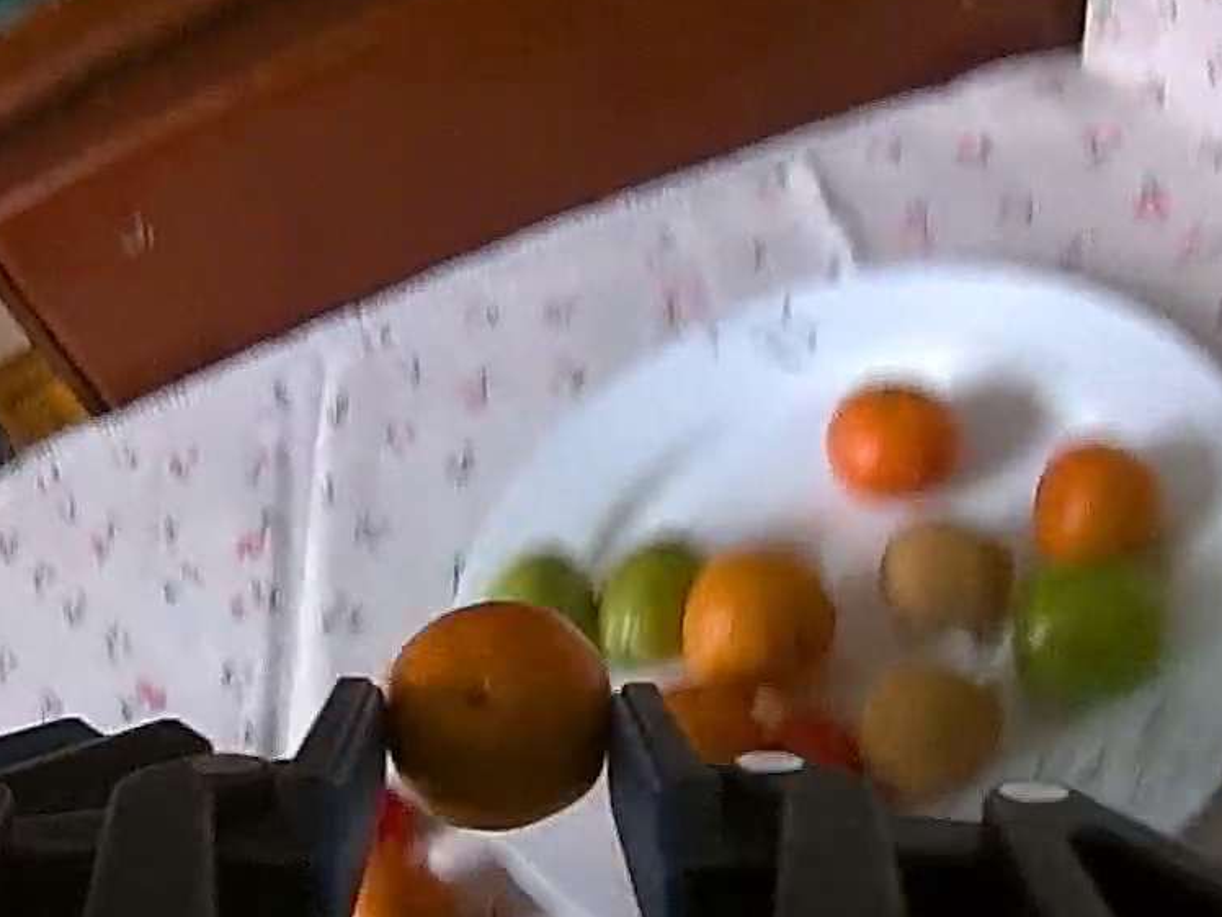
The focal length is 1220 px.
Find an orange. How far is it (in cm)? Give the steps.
Location: (502, 700)
Endpoints: (499, 602), (499, 829)
Size in the image = 829 − 602 = 227 px
Real size ≈ 2.7 cm
Distance = focal length × real size ÷ size in the image = 1220 × 2.7 ÷ 227 = 14.5 cm
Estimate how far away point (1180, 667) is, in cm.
21.6
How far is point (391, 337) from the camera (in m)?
0.442
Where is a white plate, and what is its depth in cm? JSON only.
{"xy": [711, 442], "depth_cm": 33.1}
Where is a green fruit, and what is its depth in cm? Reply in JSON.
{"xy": [1092, 626], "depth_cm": 21.6}
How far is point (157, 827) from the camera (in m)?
0.084
